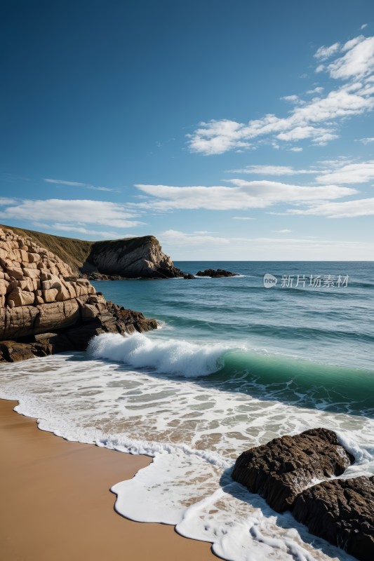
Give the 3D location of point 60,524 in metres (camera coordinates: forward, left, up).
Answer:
(4.55, 1.68, -3.24)

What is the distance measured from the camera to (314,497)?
15.4 ft

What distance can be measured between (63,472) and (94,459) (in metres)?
0.66

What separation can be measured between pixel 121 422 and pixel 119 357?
7447mm

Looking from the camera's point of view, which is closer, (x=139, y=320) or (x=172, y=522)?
(x=172, y=522)

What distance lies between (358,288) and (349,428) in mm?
40234

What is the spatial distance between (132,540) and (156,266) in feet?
242

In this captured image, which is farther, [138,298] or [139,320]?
[138,298]

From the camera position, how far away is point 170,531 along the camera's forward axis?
14.7ft

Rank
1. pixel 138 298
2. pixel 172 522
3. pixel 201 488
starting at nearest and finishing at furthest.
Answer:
pixel 172 522 < pixel 201 488 < pixel 138 298

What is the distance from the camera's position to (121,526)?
4555mm

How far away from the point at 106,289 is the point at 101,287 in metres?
5.16

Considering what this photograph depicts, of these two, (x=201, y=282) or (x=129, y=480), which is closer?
(x=129, y=480)

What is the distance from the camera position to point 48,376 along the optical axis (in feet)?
40.8

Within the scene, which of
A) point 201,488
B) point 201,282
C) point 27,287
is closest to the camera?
point 201,488

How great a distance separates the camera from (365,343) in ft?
56.3

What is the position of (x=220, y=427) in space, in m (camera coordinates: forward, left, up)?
(8.15, -0.80, -3.50)

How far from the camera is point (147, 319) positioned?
22.0 metres

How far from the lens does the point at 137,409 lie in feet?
30.6

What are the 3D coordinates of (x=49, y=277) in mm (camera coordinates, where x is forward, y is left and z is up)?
(16938, 6814, 156)

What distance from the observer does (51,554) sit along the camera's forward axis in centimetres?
400

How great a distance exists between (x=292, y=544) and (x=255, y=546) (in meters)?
0.46

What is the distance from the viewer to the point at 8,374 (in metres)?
12.6
